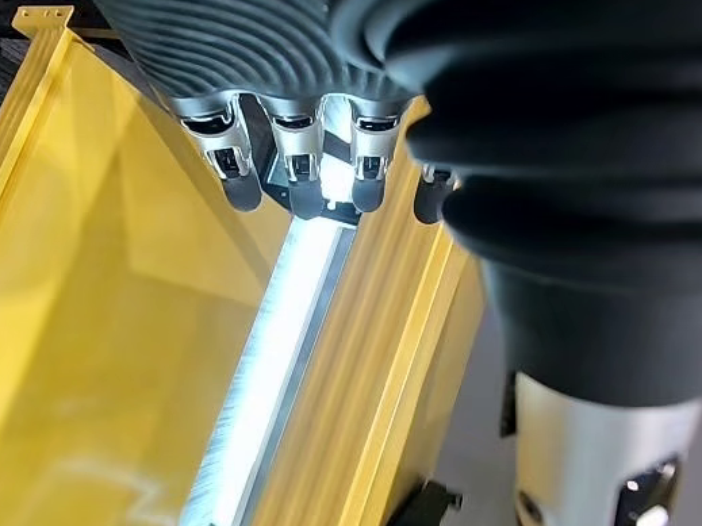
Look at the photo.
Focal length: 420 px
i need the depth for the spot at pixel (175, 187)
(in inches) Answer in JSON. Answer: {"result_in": 15.5}
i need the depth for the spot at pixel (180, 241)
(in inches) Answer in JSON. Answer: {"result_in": 16.2}
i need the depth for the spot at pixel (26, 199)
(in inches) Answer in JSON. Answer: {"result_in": 11.2}
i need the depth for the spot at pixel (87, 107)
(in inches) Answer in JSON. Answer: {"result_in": 12.3}
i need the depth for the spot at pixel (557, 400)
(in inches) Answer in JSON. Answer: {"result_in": 2.6}
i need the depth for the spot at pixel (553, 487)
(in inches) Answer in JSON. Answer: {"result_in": 2.8}
